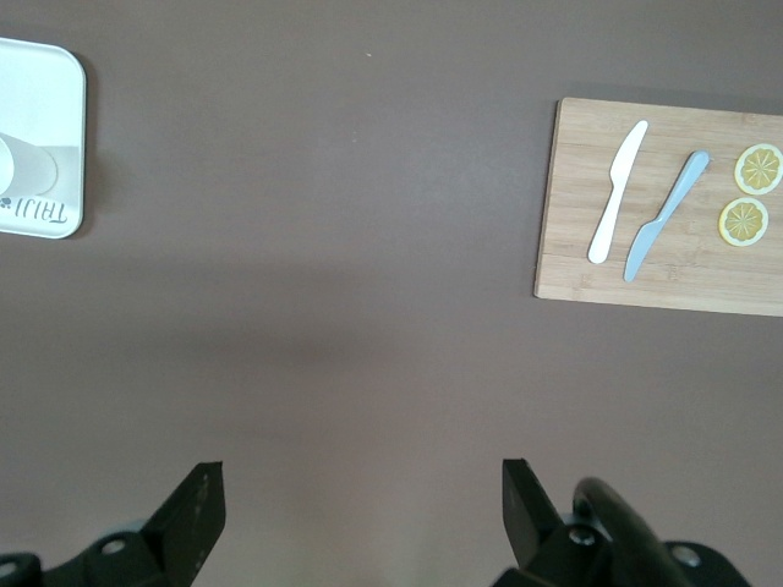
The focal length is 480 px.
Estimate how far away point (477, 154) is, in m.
0.571
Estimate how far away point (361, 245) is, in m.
0.587
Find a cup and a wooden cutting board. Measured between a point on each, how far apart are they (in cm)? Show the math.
Cup: pixel (28, 168), depth: about 53.1 cm
Wooden cutting board: pixel (691, 272), depth: about 58.2 cm
Offset in the image plane: about 79.1 cm
Depth offset = 58.2 - 53.1 = 5.1 cm
Distance = sqrt(offset in the image plane^2 + depth offset^2) = sqrt(79.1^2 + 5.1^2) = 79.3 cm
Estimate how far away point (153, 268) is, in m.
0.588
